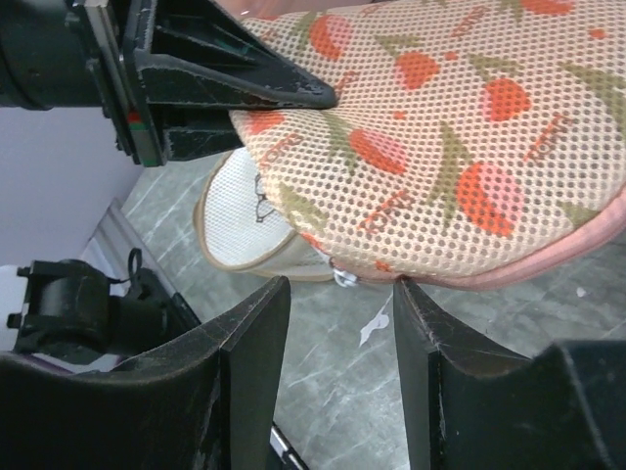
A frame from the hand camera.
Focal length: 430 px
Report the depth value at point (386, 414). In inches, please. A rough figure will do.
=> 12 in, roughly.
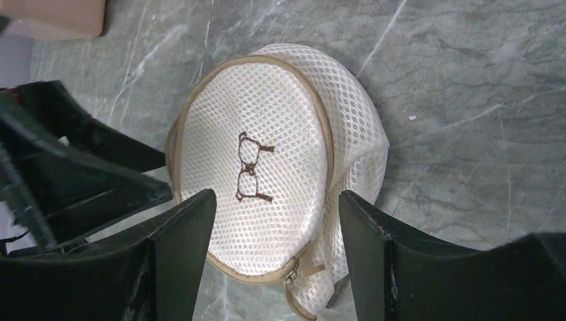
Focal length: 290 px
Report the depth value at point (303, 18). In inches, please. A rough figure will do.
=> 9 in, roughly.
